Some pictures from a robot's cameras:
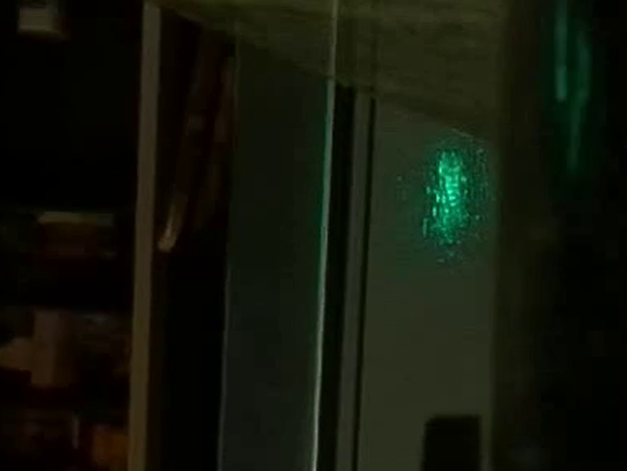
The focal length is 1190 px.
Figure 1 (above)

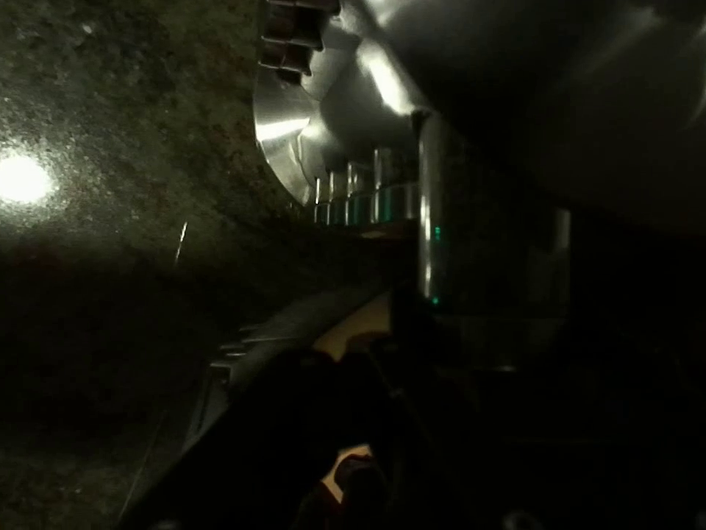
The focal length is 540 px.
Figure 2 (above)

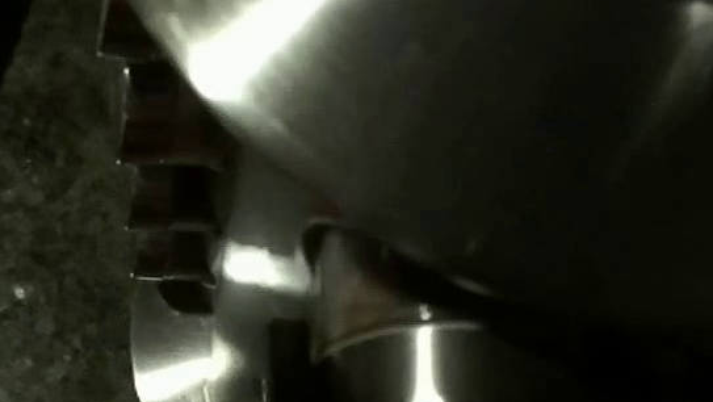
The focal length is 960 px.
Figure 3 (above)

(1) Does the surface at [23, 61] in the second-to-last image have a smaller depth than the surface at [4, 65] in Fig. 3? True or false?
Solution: true
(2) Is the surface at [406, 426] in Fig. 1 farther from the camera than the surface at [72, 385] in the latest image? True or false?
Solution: true
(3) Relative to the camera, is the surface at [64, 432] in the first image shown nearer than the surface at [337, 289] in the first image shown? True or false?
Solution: false
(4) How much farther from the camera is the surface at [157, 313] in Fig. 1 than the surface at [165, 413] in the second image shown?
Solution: 9 ft
